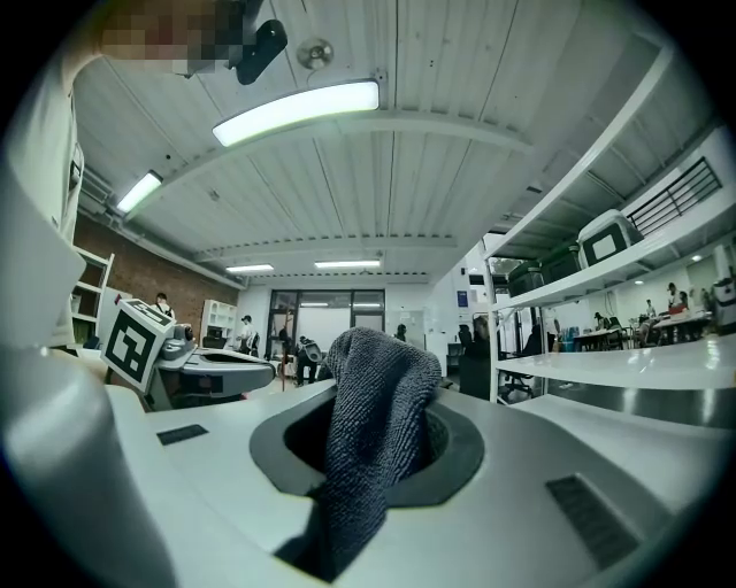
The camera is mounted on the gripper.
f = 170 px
Is it the point at (x=262, y=281) or the point at (x=228, y=307) that's closer to the camera? Reply in plain English.
Answer: Looks like the point at (x=228, y=307).
Work out how far the point at (x=253, y=312) is from the camera's viewpoint. Reply in plain English.
Answer: Maybe 15.6 feet.
What is the Euclidean distance between the point at (x=527, y=312) and the point at (x=228, y=307)? Reply in plain English.
Answer: That's roughly 30.4 feet.
In this picture, how far from the camera is the point at (x=370, y=255)? Reply in plain English.
Answer: Roughly 12.1 feet from the viewpoint.
What's the as-the-crow-flies distance from the point at (x=370, y=255) to the point at (x=253, y=312)? Reply in plain English.
Answer: The distance is about 13.0 feet.
Depth of the point at (x=236, y=224) from the viewer? Reply in plain English.
Answer: The depth is 8.0 feet.
Would you say the point at (x=330, y=294) sits under 10 feet away from the camera?
Answer: no
So how far is the point at (x=236, y=224) from the point at (x=262, y=281)? Reply in plain English.
Answer: Just about 9.4 feet.
